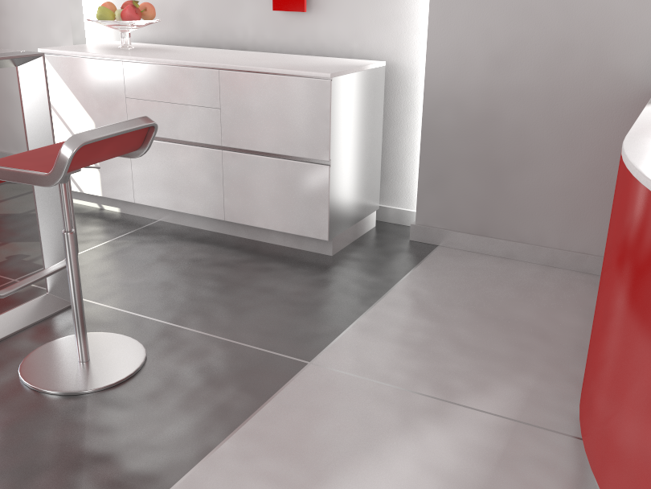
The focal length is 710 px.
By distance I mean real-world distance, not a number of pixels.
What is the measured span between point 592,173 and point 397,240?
1.02 m

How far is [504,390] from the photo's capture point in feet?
7.76

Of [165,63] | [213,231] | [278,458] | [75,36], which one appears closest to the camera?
[278,458]

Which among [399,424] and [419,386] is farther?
[419,386]

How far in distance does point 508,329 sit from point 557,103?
1095 millimetres

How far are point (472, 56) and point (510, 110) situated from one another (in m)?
0.30

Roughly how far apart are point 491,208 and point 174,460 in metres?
2.08

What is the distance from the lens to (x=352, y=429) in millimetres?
2152

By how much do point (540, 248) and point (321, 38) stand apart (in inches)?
63.4

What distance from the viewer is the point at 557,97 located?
10.4ft

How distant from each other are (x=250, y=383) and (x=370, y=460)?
1.82 ft

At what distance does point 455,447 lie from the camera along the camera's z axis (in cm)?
207

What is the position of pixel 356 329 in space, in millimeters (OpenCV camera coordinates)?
(121, 330, 2767)

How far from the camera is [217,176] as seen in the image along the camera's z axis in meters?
3.62

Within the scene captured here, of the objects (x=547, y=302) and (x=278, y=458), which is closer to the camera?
(x=278, y=458)

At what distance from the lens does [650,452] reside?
4.96ft

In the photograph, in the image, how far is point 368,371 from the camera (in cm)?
247

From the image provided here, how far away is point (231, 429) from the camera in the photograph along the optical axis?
2.14 meters

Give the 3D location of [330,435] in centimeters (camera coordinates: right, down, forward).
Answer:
(2, 57, 212)

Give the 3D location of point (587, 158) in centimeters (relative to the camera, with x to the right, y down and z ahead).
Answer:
(118, -39, 320)

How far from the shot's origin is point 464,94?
11.1 feet

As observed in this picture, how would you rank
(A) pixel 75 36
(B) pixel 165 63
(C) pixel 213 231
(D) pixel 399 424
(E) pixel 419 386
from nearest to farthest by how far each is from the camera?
(D) pixel 399 424 → (E) pixel 419 386 → (B) pixel 165 63 → (C) pixel 213 231 → (A) pixel 75 36
